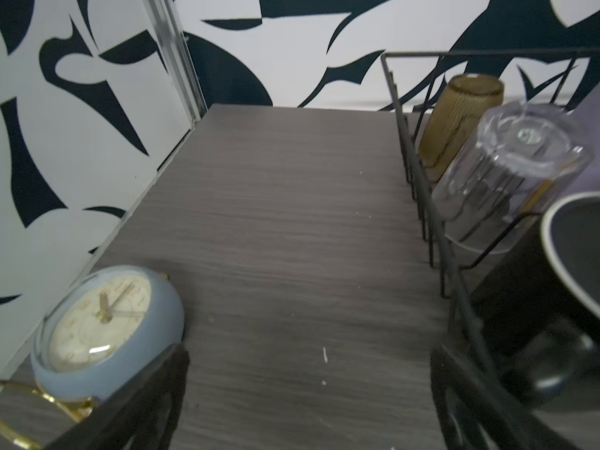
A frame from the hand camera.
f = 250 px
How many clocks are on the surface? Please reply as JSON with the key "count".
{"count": 1}

What's the camera's distance to the surface at (528,345)? (Unit: m) Digits only.
0.110

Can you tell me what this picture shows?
A grey wood-look surface holds a small round clock on the left and a black wire rack with cups and glasses on the right, with dark-and-white patterned walls behind.

So how far away from us is the surface at (441,189) in this picture? (Unit: m) Digits only.
0.227

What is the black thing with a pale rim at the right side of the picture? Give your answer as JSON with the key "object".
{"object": "mug"}

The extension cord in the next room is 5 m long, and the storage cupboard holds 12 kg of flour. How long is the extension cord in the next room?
5 m

What's the depth to the pale-blue round clock at pixel (107,332)? (Unit: m) Digits only.
0.175

camera to the surface at (294,364) distance pls
(Unit: m) Digits only.
0.201

